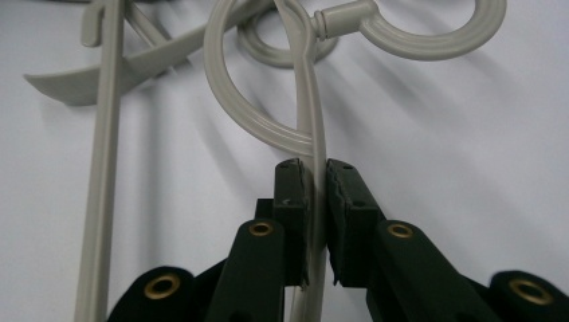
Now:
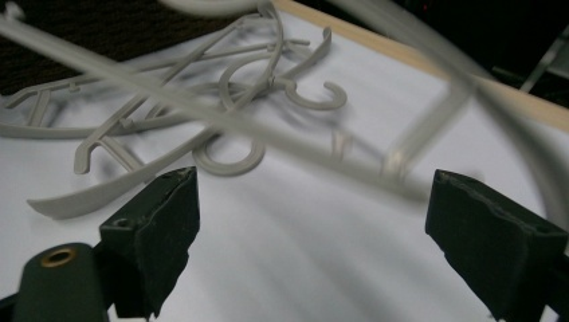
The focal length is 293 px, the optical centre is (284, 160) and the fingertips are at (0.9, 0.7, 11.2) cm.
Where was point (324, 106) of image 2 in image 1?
out of view
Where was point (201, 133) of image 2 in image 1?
[248, 2]
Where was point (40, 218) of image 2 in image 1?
[50, 102]
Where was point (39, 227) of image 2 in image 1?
[49, 112]
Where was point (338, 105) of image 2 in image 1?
out of view
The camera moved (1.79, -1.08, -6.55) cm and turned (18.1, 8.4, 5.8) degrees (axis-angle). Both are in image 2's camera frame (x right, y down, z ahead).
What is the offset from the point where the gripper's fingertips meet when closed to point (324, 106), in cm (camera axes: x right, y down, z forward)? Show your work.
In image 1: out of view, so can't triangulate
Depth ≈ 29.6 cm
Right of the camera = (x - centre x) · depth / focal length = (324 - 284) · 29.6 / 293 = 4.0 cm
Down from the camera = (y - centre y) · depth / focal length = (106 - 160) · 29.6 / 293 = -5.5 cm
From the fingertips = (right, down, depth) - fingertips = (4.0, -5.5, 29.6) - (0.9, 0.7, 11.2) = (3.1, -6.2, 18.4) cm
Between the fingers? no
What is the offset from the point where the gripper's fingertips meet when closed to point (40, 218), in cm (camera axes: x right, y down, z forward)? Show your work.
In image 1: (50, 102)
Lens distortion: small
Without the rotation = (50, 102) rotated by (-18.1, -8.4, -5.8) degrees = (-31, 224)
Shift in x = -31 - 40 = -71 px
Pixels from centre = -31 - 284 = -315 px
Depth = (focal length · move right - pixels from centre · move ahead) / shift = (293 · 1.79 - (-315) · (-6.55)) / (-71) = (524.47 - 2063.25) / (-71) = -1538.78 / (-71) = 21.7 cm
Right of the camera = (x - centre x) · depth / focal length = (40 - 284) · 21.7 / 293 = -18.1 cm
Down from the camera = (y - centre y) · depth / focal length = (218 - 160) · 21.7 / 293 = 4.3 cm
From the fingertips = (right, down, depth) - fingertips = (-18.1, 4.3, 21.7) - (0.9, 0.7, 11.2) = (-19.0, 3.6, 10.5) cm
Between the fingers? no
